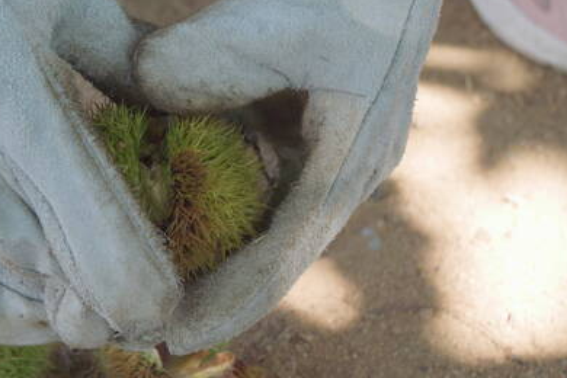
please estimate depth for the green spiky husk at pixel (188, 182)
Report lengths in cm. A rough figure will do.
It's 48 cm away.

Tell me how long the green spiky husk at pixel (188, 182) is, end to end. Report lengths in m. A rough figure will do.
Roughly 0.08 m at its longest.

